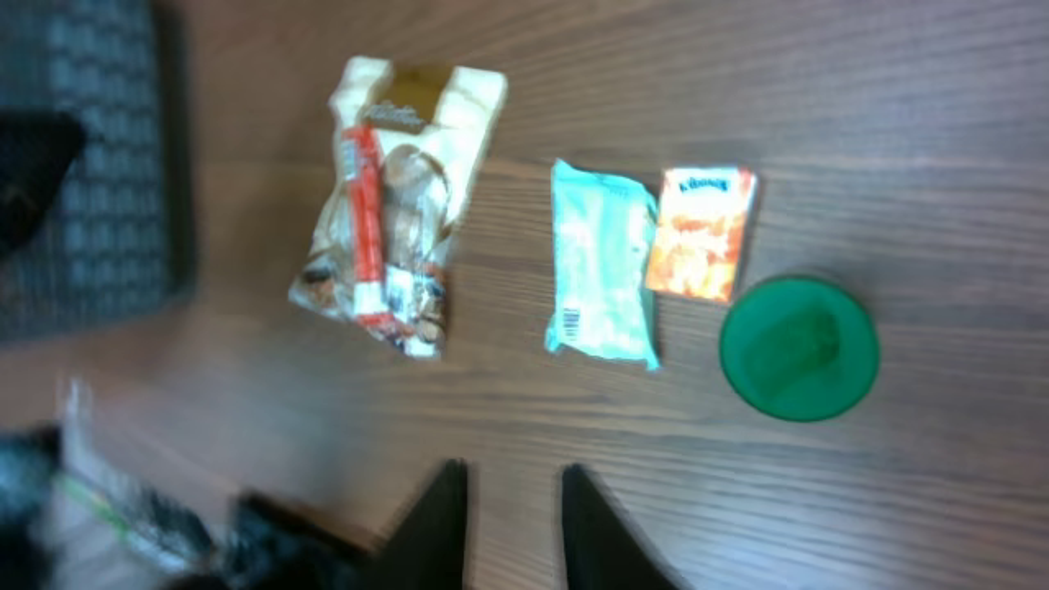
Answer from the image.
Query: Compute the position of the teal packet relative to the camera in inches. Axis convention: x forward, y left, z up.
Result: [13.5, -2.1, -0.7]
